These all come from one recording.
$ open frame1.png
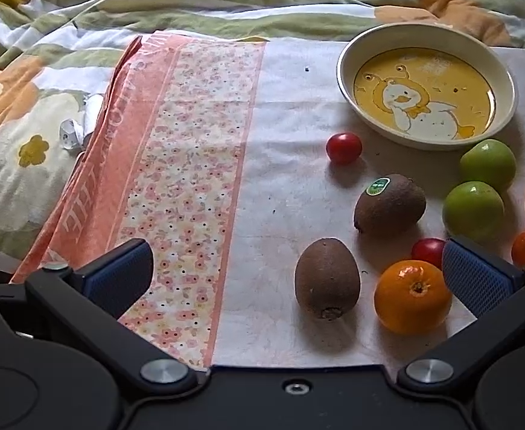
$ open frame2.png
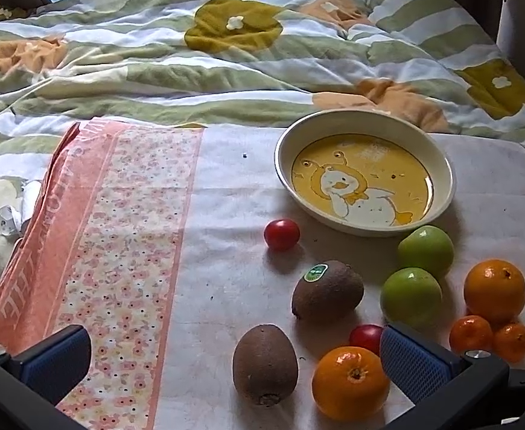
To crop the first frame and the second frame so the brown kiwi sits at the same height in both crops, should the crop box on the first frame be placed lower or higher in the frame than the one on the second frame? higher
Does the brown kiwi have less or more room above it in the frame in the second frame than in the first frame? more
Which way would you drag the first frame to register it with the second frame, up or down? down
